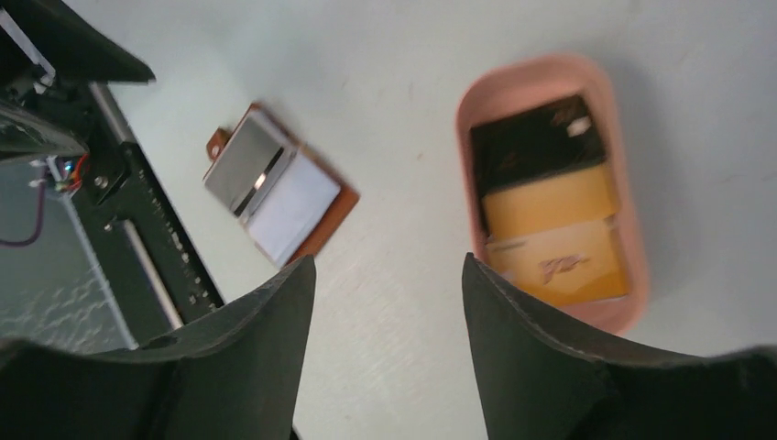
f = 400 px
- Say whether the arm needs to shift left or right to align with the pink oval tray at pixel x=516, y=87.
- I'd say right.
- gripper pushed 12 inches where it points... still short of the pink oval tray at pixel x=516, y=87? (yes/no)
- No.
